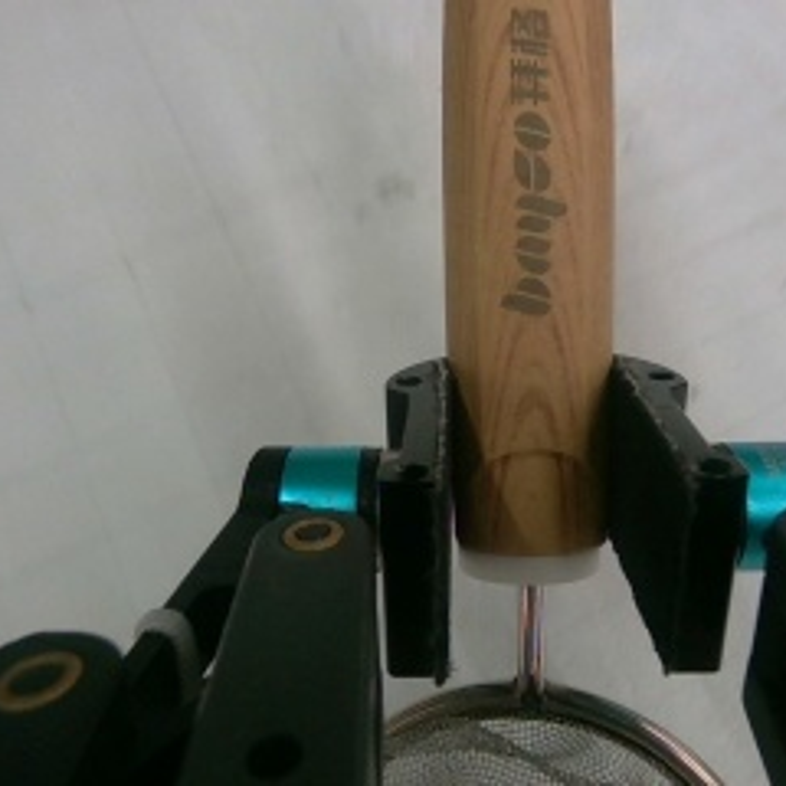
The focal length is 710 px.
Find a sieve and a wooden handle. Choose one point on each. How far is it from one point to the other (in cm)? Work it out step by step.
Sieve: pixel (525, 731), depth: about 11.9 cm
Wooden handle: pixel (528, 93), depth: about 9.5 cm
Offset in the image plane: about 9.7 cm
Depth offset = 11.9 - 9.5 = 2.4 cm
Distance = sqrt(offset in the image plane^2 + depth offset^2) = sqrt(9.7^2 + 2.4^2) = 10.0 cm
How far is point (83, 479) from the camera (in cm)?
15.2
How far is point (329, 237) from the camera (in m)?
0.170
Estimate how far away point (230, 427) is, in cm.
15.6
